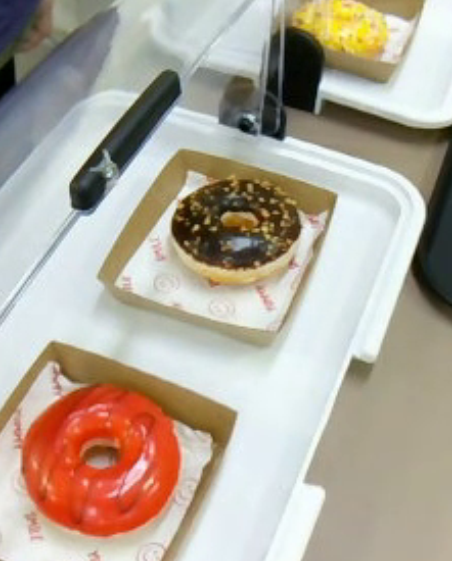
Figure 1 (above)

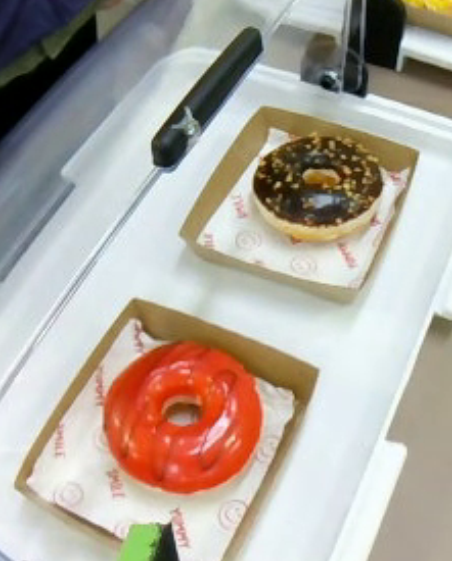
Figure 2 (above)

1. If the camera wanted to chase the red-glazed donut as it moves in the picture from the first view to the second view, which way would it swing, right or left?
right
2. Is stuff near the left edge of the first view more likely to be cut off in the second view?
no
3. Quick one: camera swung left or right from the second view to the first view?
right
